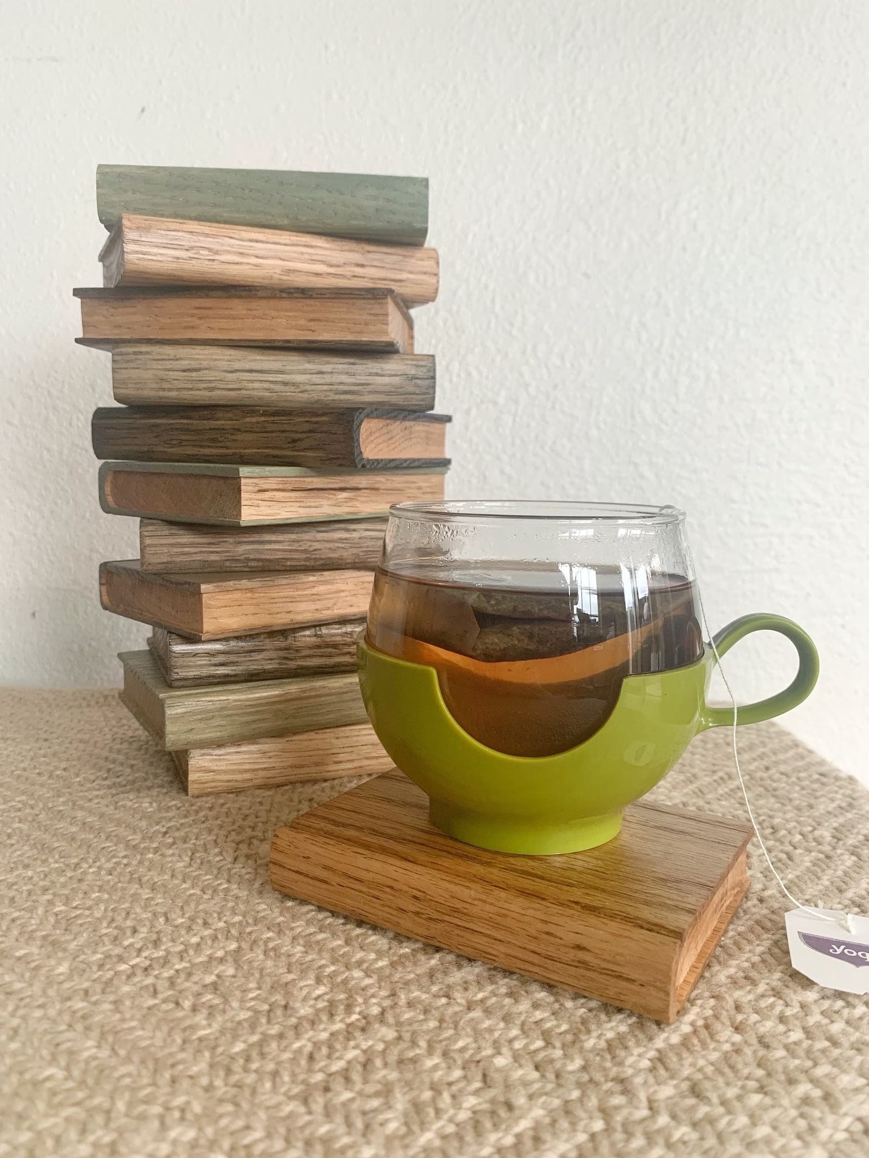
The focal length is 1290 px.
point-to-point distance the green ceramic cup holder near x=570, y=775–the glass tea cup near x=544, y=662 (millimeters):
30
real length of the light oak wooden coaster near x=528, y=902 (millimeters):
121
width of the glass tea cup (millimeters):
120
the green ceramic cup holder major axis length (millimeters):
109
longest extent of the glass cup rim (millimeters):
84
